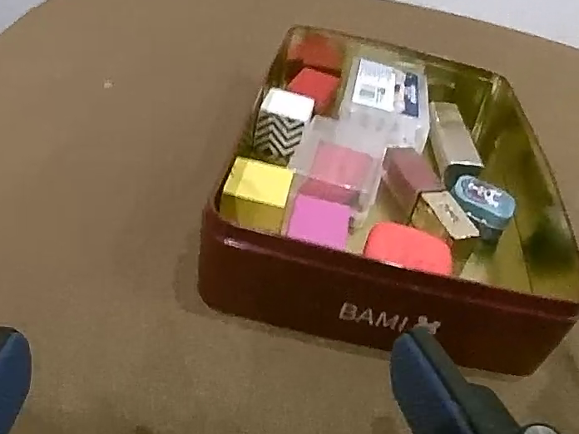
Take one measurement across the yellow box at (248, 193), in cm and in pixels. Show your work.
Actual size ~ 3.1 cm
Edges: (223, 187), (287, 202)
Size in the image = sqrt((287 - 223)**2 + (202 - 187)**2) = 66 px
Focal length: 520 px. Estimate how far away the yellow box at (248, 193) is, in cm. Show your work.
Depth = focal length * actual size / size in the image = 520 * 3.1 / 66 = 24.4 cm
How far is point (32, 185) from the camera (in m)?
0.301
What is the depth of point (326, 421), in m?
0.195
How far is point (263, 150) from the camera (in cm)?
31.6
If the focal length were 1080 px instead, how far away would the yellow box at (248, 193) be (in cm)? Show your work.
Depth = focal length * actual size / size in the image = 1080 * 3.1 / 66 = 50.7 cm
